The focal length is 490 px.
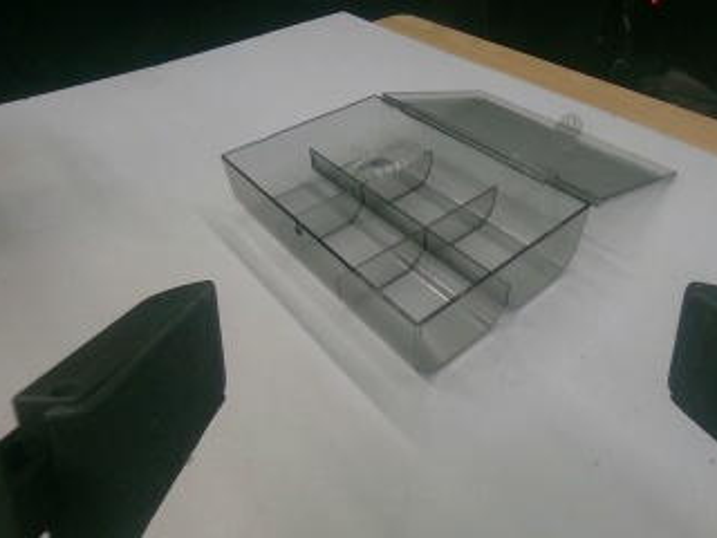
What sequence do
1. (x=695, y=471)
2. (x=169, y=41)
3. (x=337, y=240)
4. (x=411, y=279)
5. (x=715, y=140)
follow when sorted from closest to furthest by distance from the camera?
(x=695, y=471) < (x=411, y=279) < (x=337, y=240) < (x=715, y=140) < (x=169, y=41)

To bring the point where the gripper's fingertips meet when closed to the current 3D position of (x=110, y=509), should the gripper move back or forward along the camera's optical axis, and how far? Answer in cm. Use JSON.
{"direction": "back", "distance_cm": 5.0}

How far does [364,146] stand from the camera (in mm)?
371

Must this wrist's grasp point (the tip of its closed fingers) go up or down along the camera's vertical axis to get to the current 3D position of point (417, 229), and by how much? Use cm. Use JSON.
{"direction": "up", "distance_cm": 3.0}

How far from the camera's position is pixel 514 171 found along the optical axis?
0.281 m

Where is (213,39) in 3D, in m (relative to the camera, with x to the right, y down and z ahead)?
(-0.172, -0.276, 0.595)

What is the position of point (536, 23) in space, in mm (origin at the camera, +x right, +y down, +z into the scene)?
(608, -837, 1615)

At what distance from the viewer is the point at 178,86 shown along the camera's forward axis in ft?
1.642

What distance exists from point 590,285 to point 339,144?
0.646 ft

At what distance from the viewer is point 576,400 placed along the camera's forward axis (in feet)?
0.713

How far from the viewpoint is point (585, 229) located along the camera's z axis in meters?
0.301

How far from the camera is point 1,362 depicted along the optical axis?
0.260 m

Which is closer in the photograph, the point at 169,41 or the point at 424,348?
the point at 424,348

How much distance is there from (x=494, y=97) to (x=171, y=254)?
30.2 cm

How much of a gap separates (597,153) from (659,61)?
1.955 meters

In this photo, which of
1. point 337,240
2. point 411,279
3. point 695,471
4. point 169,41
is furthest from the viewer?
point 169,41

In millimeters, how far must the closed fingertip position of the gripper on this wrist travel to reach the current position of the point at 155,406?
62

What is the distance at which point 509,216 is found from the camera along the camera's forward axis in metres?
0.296

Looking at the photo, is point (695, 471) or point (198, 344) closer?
point (198, 344)

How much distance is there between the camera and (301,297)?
10.96 inches

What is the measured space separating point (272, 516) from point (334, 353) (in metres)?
0.081

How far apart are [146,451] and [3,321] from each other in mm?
271

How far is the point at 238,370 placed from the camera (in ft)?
0.803

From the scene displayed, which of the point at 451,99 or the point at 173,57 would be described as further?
the point at 173,57

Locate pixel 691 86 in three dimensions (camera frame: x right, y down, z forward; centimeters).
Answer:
(131.8, -72.4, 182.9)

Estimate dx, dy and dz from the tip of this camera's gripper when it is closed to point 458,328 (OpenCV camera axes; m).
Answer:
(0.031, 0.021, 0.115)

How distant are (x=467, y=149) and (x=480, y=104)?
0.484 ft
